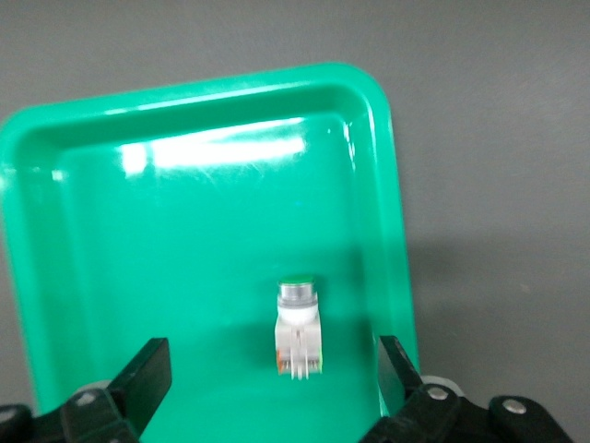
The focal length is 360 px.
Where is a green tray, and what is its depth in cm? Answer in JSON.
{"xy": [184, 212], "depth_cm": 26.7}
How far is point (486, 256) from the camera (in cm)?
26.6
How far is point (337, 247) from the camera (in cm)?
26.6
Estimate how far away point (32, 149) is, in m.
0.247
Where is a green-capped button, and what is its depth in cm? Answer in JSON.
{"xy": [299, 327], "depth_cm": 23.6}
